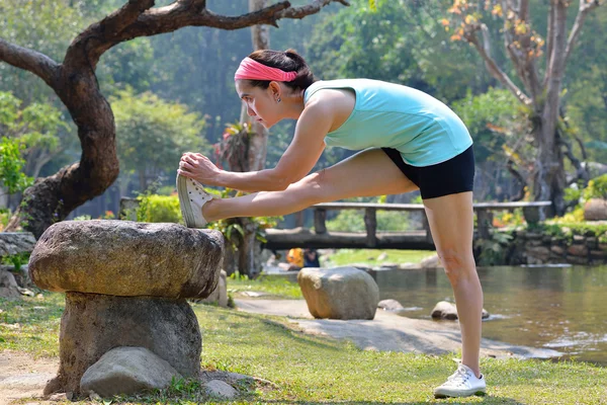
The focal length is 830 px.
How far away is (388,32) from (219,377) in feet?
131

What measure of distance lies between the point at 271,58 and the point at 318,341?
13.2ft

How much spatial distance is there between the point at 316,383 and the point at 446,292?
10.6m

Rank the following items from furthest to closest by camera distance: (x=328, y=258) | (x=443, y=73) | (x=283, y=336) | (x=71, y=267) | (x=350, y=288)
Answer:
(x=443, y=73)
(x=328, y=258)
(x=350, y=288)
(x=283, y=336)
(x=71, y=267)

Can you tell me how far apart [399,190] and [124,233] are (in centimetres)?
143

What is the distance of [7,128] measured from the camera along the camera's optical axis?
31750 mm

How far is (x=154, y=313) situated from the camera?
14.0 ft

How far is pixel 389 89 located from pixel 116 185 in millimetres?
46582

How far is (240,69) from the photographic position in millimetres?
4238

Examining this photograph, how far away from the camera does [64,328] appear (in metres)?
4.27

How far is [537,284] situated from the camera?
15828mm

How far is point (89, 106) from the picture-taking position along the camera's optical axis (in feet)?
33.8

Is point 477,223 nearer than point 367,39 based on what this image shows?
Yes

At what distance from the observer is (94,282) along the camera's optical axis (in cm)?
400

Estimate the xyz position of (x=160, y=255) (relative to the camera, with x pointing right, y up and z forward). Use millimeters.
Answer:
(-699, -259, 4035)

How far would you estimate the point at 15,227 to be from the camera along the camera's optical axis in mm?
10836

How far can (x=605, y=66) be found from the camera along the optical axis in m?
41.8

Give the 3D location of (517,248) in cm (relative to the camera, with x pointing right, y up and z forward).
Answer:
(576, -124, 2223)

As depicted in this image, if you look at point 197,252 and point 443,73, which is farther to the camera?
point 443,73

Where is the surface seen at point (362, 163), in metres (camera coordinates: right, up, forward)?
(0.31, 0.20, 4.28)

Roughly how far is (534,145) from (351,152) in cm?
2415

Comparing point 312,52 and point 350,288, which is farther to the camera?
point 312,52

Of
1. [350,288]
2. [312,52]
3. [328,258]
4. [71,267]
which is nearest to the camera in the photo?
[71,267]
